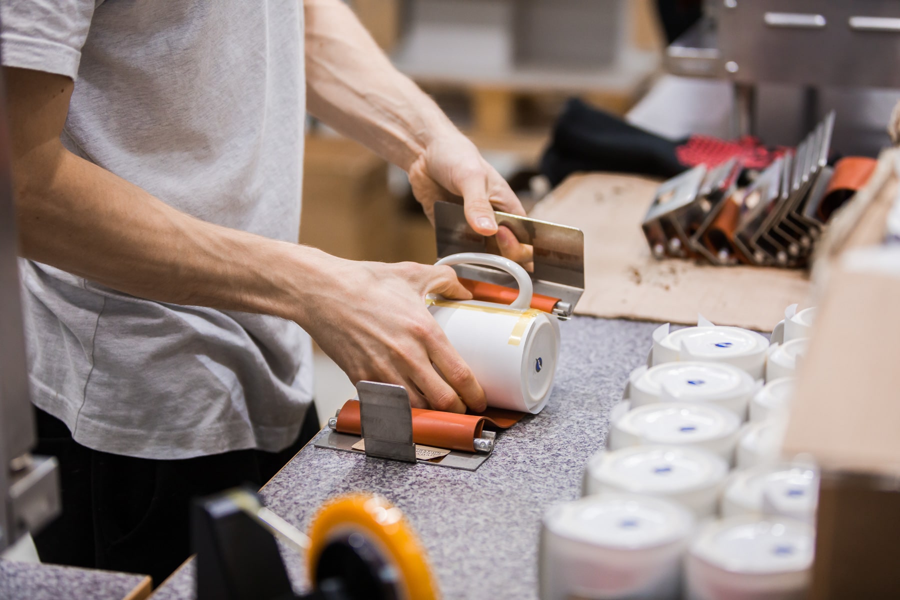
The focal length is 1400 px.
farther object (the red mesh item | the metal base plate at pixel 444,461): red mesh item
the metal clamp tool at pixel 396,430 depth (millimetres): 1124
